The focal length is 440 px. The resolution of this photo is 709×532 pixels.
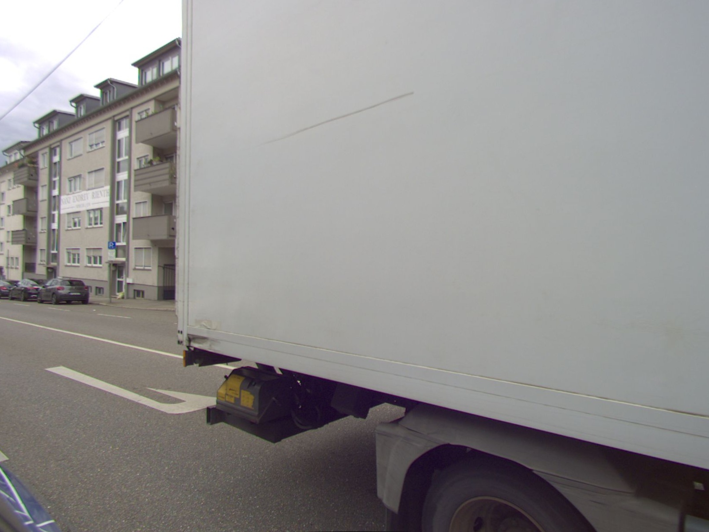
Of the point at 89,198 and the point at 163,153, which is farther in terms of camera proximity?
the point at 89,198

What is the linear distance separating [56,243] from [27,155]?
11222 mm

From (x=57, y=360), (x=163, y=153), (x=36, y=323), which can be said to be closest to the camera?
(x=163, y=153)

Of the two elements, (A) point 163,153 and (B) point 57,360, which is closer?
(A) point 163,153

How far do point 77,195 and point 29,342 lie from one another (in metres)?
28.8

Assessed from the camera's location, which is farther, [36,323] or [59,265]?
[59,265]

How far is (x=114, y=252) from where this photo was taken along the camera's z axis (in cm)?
2564

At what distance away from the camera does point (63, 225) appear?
35.5 metres

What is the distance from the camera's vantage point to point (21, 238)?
129 ft

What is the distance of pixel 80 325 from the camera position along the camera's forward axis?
13.5 m

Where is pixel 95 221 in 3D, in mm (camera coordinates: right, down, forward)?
(-19565, -3168, 32240)

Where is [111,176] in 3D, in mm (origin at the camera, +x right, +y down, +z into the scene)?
(-16970, -5862, 29735)

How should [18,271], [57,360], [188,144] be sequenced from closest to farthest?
[188,144] < [57,360] < [18,271]

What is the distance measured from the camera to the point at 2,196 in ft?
158

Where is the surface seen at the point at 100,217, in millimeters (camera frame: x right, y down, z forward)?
(-18729, -3328, 31468)

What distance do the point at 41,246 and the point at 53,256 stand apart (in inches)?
87.4

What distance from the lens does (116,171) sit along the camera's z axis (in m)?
29.9

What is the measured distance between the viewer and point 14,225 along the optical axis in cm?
4411

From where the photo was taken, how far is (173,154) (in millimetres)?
2986

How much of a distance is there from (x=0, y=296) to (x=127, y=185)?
12063 mm

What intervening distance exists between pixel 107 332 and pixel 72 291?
16.5 metres

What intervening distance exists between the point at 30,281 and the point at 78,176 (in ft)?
46.6

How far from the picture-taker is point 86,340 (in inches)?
391
